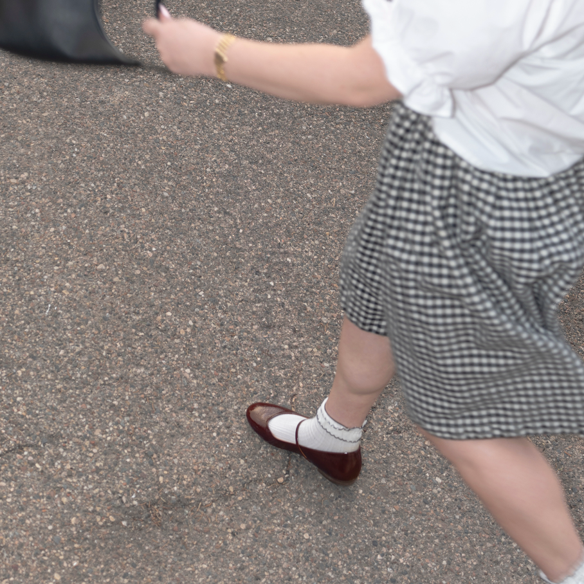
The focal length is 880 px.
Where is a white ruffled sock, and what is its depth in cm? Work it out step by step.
Location: (316, 431)
Edge pixels: (267, 422), (360, 439)
Span in pixels = sqrt((360 - 267)**2 + (439 - 422)**2) = 95 px
Actual span ~ 17.6 cm
Depth = focal length * actual span / span in pixels = 880 * 17.6 / 95 = 163.0 cm
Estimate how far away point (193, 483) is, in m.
1.702
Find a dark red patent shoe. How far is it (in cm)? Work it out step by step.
Location: (320, 458)
Edge pixels: (247, 410), (356, 478)
Span in pixels = sqrt((356 - 247)**2 + (478 - 410)**2) = 128 px
Actual span ~ 24.8 cm
Depth = focal length * actual span / span in pixels = 880 * 24.8 / 128 = 170.5 cm
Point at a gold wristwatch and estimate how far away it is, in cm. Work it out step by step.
Location: (222, 54)
Edge pixels: (219, 78), (226, 33)
Span in pixels = sqrt((226 - 219)**2 + (78 - 33)**2) = 46 px
Actual span ~ 5.9 cm
Depth = focal length * actual span / span in pixels = 880 * 5.9 / 46 = 112.9 cm
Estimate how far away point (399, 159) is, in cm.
110.1
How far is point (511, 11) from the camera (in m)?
0.963
